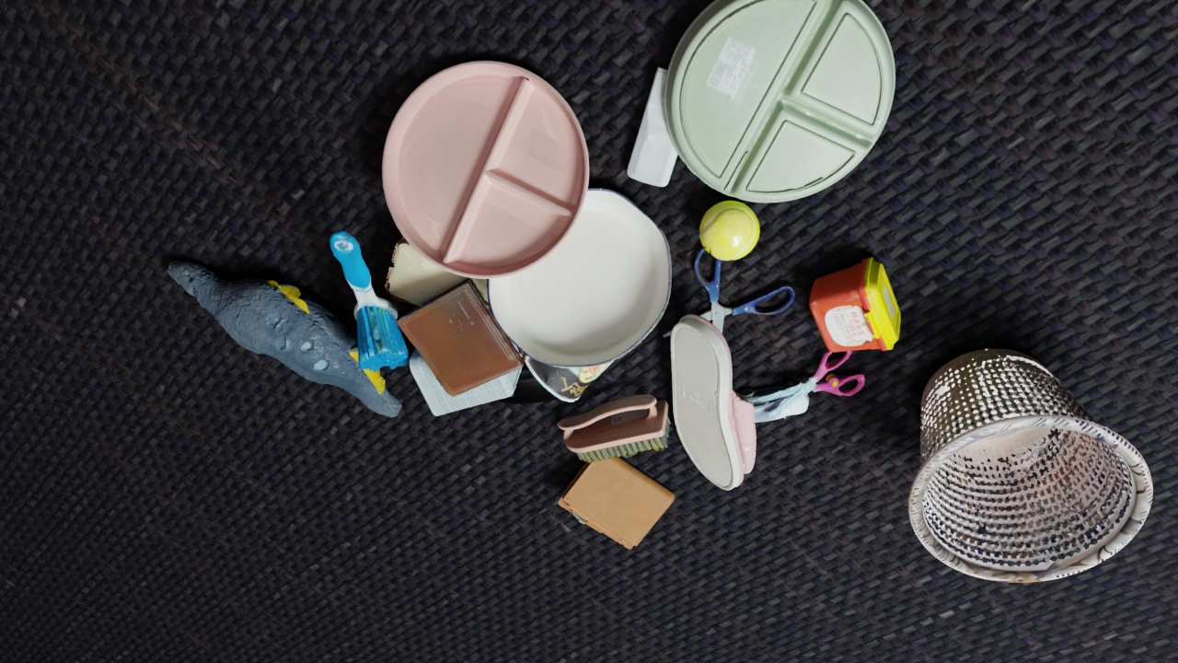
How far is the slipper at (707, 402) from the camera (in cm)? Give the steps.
Edge pixels: (676, 323), (740, 484)
Actual span parallel to the image plane ~ 21.2 cm
Span in the image = sqrt((740 - 676)**2 + (484 - 323)**2) = 173 px
Focal length ~ 840 px
Depth = focal length * actual span / span in the image = 840 * 21.2 / 173 = 102.9 cm
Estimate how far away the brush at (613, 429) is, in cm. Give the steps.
Edge pixels: (563, 440), (669, 418)
Actual span parallel to the image plane ~ 14.1 cm
Span in the image = sqrt((669 - 563)**2 + (440 - 418)**2) = 108 px
Depth = focal length * actual span / span in the image = 840 * 14.1 / 108 = 109.7 cm
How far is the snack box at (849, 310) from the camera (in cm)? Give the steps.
Edge pixels: (868, 258), (867, 349)
Actual span parallel to the image plane ~ 10.2 cm
Span in the image = sqrt((868 - 867)**2 + (349 - 258)**2) = 91 px
Depth = focal length * actual span / span in the image = 840 * 10.2 / 91 = 94.2 cm
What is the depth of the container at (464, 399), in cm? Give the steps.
Edge pixels: (408, 364), (518, 381)
Actual span parallel to the image plane ~ 14.1 cm
Span in the image = sqrt((518 - 408)**2 + (381 - 364)**2) = 111 px
Depth = focal length * actual span / span in the image = 840 * 14.1 / 111 = 106.7 cm
